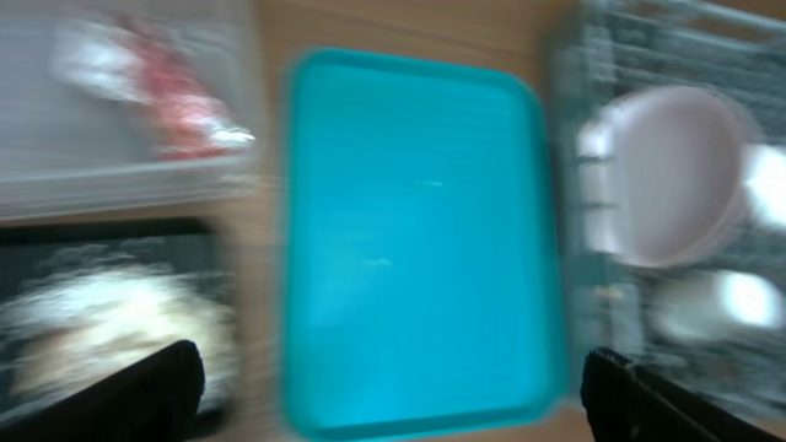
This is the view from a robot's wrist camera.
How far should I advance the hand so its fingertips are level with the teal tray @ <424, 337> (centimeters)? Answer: approximately 26.1cm
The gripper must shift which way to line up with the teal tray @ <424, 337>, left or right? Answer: right
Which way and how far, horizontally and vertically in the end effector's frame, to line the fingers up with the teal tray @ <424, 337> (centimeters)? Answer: right by 3.2cm / down by 22.7cm
